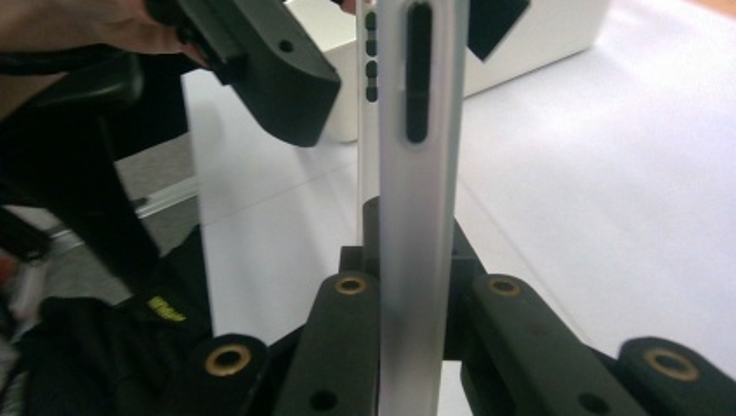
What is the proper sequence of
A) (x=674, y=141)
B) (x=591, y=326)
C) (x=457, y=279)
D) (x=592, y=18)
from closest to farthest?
(x=457, y=279)
(x=591, y=326)
(x=674, y=141)
(x=592, y=18)

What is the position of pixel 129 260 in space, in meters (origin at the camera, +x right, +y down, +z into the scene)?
(-0.277, 0.062, 0.437)

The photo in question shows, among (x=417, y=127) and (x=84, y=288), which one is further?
(x=84, y=288)

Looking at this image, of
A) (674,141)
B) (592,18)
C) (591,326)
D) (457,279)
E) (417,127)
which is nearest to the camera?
(417,127)

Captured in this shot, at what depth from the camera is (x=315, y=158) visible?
1.080 ft

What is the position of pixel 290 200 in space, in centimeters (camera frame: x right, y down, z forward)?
(-6.2, -0.6, 30.5)

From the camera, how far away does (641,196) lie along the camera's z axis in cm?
24.8

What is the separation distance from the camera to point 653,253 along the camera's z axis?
223 millimetres

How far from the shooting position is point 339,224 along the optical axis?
0.282 m

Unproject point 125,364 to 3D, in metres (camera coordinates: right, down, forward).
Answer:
(-0.178, 0.116, 0.276)

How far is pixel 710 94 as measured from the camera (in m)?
0.289

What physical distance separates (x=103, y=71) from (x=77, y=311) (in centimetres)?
20.1

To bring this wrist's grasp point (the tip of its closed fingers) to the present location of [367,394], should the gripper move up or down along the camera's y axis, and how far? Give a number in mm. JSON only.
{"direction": "down", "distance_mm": 18}

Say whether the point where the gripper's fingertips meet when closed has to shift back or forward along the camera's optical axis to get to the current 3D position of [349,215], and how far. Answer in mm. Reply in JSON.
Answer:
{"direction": "forward", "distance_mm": 172}

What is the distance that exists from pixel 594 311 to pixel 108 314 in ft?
1.184

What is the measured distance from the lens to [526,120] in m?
0.309

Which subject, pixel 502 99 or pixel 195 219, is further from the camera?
pixel 195 219

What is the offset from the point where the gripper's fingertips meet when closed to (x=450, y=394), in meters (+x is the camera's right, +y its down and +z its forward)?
(0.035, 0.093, 0.087)

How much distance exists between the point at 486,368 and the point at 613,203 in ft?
0.751

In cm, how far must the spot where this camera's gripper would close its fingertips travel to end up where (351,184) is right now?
19.4

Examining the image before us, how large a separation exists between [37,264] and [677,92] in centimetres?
163.3

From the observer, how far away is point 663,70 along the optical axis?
31.5cm

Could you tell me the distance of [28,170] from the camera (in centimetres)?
33.1

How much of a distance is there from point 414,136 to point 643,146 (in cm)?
28.7

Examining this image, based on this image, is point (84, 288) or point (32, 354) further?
point (84, 288)

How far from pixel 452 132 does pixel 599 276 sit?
20.9 centimetres

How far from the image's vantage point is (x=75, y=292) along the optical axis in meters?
1.167
